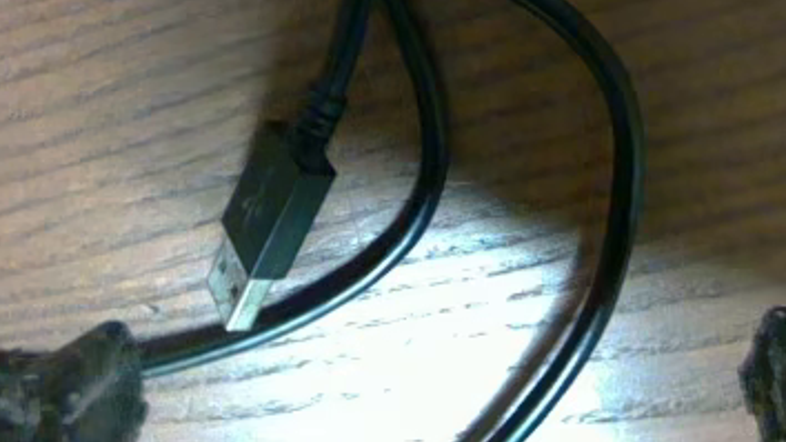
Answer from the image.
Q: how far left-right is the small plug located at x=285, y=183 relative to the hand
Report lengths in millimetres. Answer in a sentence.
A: Seen from the wrist camera, the small plug located at x=285, y=183 is offset from the fingertips by 21 mm left.
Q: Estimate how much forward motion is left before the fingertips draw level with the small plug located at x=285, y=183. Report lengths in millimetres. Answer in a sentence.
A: Projected onto the approach axis, the distance from the fingertips to the small plug located at x=285, y=183 comes to 23 mm.
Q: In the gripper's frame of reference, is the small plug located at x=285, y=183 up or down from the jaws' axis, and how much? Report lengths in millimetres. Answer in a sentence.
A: In the gripper frame, the vertical correction needed to align with the small plug located at x=285, y=183 is 19 mm up.
